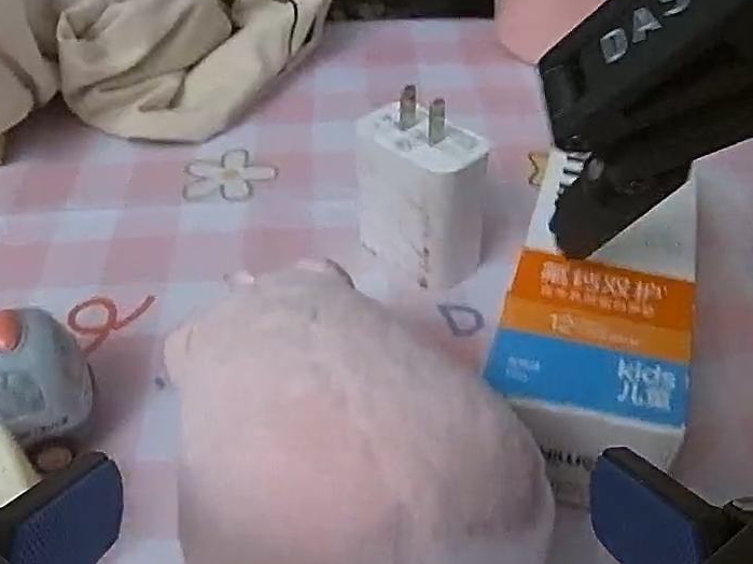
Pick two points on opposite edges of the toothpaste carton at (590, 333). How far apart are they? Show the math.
Physical span ≈ 5.3 cm
Edge pixels: (501, 314), (691, 355)
Span in pixels = √((691 − 501)² + (355 − 314)²) = 194 px
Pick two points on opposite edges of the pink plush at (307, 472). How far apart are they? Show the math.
Physical span ≈ 7.3 cm
Edge pixels: (179, 483), (540, 454)
Span in pixels = √((540 − 179)² + (483 − 454)²) = 362 px
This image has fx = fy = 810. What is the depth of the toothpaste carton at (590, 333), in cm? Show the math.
Depth = focal length × physical span / span in pixels = 810 × 5.3 / 194 = 22.1 cm
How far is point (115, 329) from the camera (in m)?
0.271
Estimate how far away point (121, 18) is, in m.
0.344
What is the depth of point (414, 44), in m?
0.426
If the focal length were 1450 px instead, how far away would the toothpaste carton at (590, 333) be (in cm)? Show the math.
Depth = focal length × physical span / span in pixels = 1450 × 5.3 / 194 = 39.6 cm
